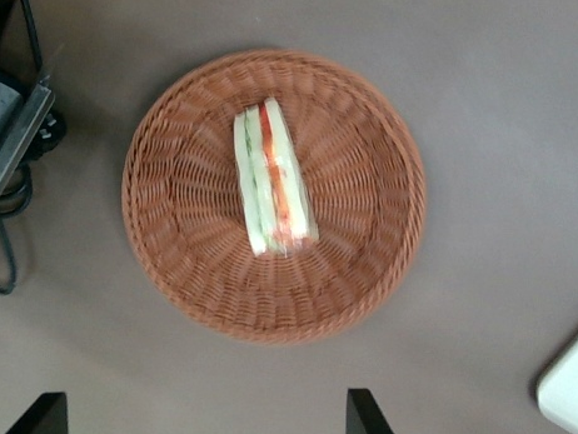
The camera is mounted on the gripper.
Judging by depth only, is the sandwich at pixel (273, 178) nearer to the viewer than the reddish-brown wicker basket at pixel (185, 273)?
Yes.
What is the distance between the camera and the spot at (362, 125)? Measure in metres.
0.477
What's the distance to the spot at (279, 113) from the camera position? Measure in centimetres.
45.6
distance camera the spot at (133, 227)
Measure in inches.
18.9
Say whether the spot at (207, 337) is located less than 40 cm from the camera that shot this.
No.
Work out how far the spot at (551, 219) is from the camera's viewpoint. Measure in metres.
0.516
